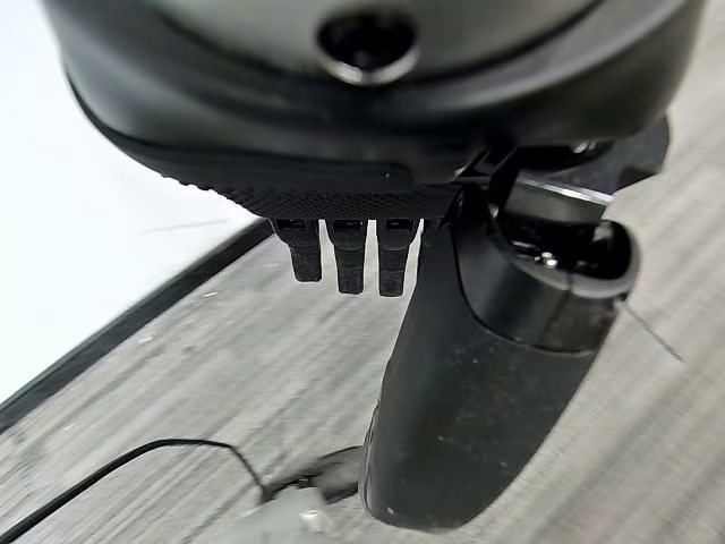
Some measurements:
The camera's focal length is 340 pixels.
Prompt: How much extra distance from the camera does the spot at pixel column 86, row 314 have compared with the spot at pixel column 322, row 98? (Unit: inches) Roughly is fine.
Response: 19 inches

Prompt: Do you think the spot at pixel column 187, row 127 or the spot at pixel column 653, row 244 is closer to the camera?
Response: the spot at pixel column 187, row 127

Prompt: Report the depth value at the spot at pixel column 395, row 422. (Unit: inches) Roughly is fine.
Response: 3 inches

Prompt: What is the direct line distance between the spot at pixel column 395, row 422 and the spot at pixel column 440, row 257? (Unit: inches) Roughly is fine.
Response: 2 inches

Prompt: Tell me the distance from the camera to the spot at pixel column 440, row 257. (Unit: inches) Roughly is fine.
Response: 3 inches

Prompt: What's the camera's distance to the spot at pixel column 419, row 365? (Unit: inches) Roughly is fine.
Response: 3 inches

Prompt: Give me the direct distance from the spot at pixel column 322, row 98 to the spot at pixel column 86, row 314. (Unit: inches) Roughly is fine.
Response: 26 inches

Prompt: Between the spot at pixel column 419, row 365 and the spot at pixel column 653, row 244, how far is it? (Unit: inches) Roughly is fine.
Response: 28 inches

